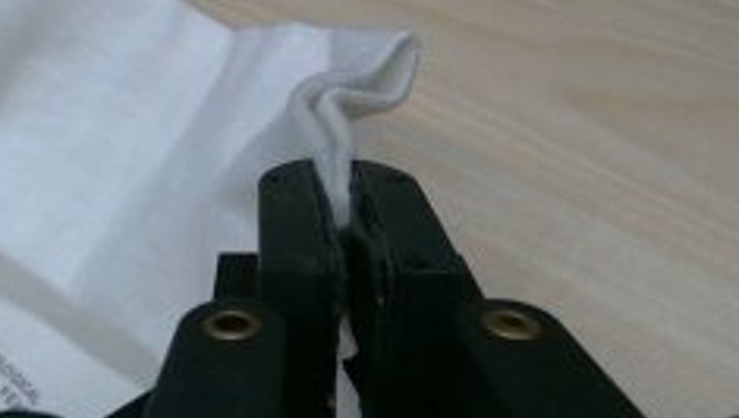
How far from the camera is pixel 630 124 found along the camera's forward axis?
7.83 inches

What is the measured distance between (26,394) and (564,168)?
15.0cm

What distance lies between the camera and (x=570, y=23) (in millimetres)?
216

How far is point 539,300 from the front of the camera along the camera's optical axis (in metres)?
0.175

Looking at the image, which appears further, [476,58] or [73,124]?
[476,58]

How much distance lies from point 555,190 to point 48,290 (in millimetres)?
136

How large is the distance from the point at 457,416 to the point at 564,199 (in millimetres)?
123

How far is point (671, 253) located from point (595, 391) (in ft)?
0.420

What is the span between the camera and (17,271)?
17.3cm

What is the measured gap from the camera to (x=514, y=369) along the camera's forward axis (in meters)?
0.067

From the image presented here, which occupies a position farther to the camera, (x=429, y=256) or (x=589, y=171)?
(x=589, y=171)

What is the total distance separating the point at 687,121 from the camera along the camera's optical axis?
0.653 ft

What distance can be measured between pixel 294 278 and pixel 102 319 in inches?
4.27

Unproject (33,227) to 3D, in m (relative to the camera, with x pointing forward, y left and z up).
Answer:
(0.170, 0.089, -0.005)

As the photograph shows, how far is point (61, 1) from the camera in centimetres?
17.2

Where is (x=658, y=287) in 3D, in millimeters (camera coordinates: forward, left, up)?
(176, -68, -19)

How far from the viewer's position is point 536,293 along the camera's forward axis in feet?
0.576

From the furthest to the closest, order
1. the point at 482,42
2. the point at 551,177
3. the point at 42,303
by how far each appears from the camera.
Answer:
the point at 482,42
the point at 551,177
the point at 42,303

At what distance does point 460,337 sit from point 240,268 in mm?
30

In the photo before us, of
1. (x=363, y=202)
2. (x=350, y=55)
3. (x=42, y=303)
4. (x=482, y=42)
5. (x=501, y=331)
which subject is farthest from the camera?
(x=482, y=42)

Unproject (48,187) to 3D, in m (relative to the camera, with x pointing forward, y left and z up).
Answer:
(0.173, 0.086, 0.006)

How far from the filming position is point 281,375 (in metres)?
0.063

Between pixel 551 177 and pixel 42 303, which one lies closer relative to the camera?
pixel 42 303
